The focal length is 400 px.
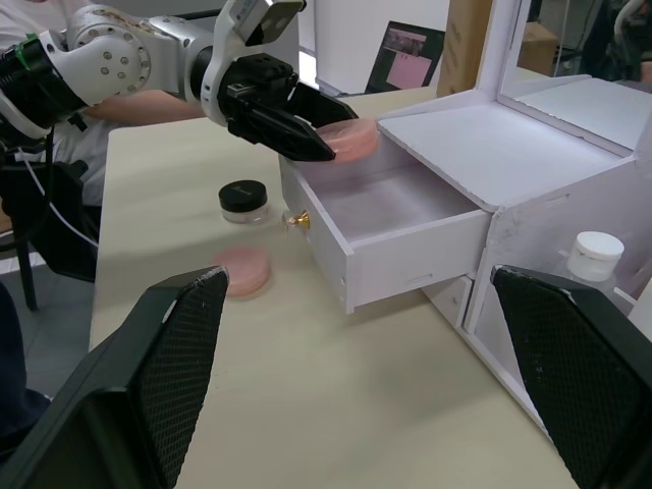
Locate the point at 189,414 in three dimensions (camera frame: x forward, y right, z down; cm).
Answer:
(7.7, -2.7, 3.3)

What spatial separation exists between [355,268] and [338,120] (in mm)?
149

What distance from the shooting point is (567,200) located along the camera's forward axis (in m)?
0.247

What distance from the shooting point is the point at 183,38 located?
12.03 inches

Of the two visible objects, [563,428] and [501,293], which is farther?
[501,293]

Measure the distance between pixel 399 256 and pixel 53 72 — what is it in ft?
0.905

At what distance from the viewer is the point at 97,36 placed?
11.24 inches

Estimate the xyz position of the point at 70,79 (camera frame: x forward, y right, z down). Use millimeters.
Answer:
(288, -188, -117)

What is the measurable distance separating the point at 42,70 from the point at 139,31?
0.073 metres

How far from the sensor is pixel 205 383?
0.281 feet

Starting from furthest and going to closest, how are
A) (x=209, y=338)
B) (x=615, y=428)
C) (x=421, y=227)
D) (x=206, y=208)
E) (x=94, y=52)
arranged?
(x=206, y=208), (x=94, y=52), (x=421, y=227), (x=209, y=338), (x=615, y=428)

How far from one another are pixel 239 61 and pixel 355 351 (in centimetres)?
23.0

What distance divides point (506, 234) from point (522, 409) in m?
0.115

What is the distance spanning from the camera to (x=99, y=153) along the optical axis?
3.005ft

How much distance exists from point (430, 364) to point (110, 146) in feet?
1.852

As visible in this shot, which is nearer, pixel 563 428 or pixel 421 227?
pixel 563 428

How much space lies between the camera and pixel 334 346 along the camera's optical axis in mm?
299

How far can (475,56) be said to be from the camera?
49.5cm

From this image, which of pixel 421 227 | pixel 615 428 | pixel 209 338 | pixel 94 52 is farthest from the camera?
pixel 94 52

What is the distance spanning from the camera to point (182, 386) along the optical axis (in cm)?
7.3

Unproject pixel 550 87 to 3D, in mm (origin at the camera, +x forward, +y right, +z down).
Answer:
(360, 202, -140)

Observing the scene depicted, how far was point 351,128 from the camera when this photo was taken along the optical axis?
0.951ft

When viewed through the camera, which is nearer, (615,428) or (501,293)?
(615,428)
